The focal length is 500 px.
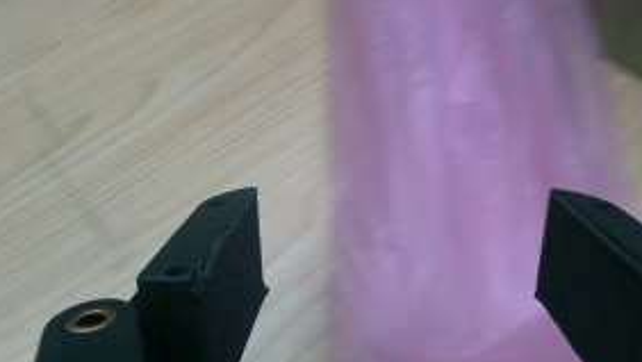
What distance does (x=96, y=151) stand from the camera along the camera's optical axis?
21.3cm

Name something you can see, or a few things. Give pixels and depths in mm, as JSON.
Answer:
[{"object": "bag", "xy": [461, 228], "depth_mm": 174}]

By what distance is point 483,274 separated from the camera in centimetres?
16.2

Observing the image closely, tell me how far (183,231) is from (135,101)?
15.8 centimetres

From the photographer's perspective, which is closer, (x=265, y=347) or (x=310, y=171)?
(x=265, y=347)

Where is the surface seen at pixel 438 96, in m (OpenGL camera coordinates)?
(0.051, 0.036, -0.214)

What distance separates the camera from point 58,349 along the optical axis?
0.214ft

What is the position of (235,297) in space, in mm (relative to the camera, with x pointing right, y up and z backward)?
(-15, -21, -88)

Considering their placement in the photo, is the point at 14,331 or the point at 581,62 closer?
the point at 14,331

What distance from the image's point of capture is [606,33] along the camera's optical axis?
0.696ft

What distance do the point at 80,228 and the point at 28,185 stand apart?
34mm

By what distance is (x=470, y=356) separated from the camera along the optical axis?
14.6 cm

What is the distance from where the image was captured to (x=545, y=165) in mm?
187

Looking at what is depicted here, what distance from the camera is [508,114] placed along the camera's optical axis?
0.204 metres

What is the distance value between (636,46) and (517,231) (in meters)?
0.106

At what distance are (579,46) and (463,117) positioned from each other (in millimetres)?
74

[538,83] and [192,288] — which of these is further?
[538,83]

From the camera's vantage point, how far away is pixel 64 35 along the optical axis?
0.263m
